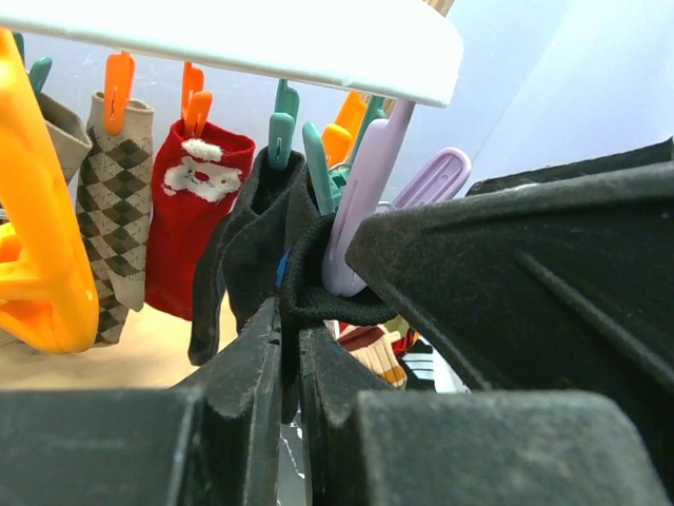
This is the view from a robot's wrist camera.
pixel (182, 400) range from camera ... 3.3 cm
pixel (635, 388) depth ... 6.9 cm
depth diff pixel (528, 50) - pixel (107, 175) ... 42.7 cm
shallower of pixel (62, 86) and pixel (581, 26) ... pixel (62, 86)
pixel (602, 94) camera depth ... 72.2 cm
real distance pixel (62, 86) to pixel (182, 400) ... 55.3 cm
